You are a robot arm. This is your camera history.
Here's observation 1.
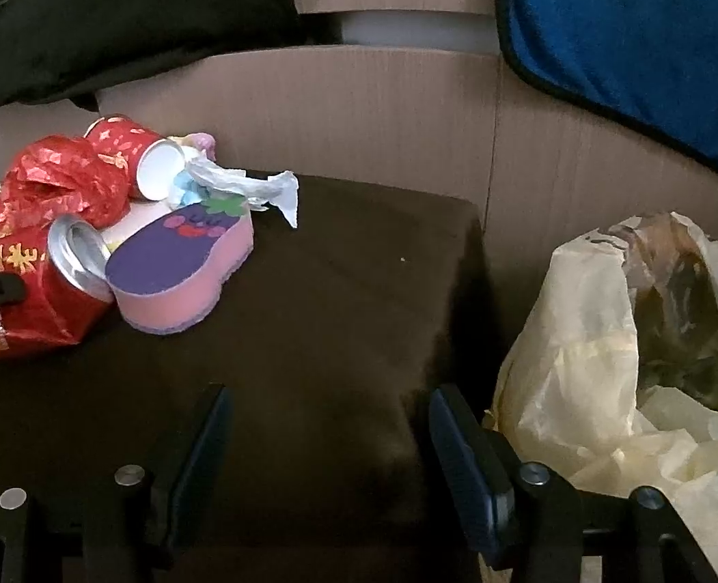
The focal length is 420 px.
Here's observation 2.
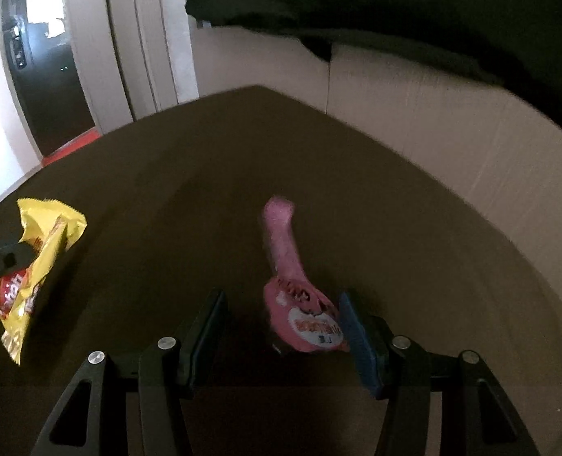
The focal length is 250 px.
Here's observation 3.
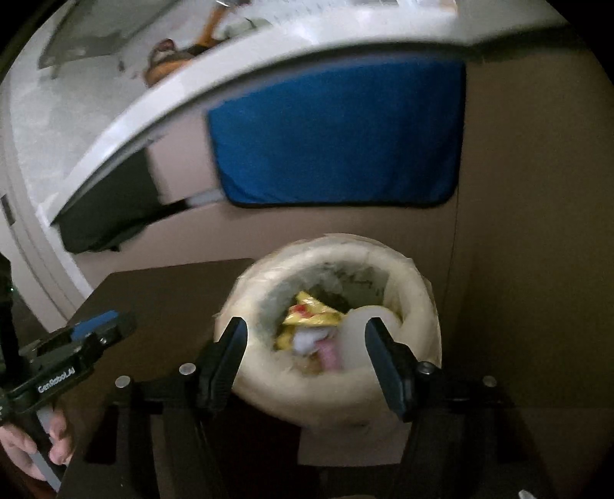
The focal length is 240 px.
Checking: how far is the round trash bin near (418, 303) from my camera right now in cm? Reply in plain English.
The round trash bin near (418, 303) has a depth from the camera of 21.9 centimetres.

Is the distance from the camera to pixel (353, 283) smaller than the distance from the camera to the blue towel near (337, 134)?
No

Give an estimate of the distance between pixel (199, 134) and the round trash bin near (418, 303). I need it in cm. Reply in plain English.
The direct distance between pixel (199, 134) and the round trash bin near (418, 303) works out to 38.5 centimetres.

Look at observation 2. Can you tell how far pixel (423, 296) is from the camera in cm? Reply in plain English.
The scene depth at pixel (423, 296) is 13.0 centimetres.

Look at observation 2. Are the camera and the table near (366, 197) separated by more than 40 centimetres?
No

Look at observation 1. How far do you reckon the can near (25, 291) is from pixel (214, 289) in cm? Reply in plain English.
The real-world distance between the can near (25, 291) and pixel (214, 289) is approximately 11.1 centimetres.

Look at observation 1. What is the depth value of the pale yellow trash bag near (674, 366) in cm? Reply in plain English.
The distance from the camera to the pale yellow trash bag near (674, 366) is 23.1 centimetres.

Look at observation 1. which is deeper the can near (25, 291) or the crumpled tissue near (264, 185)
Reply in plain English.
Of the can near (25, 291) and the crumpled tissue near (264, 185), the more distant from the viewpoint is the crumpled tissue.

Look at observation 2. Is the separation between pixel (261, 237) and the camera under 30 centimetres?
Yes

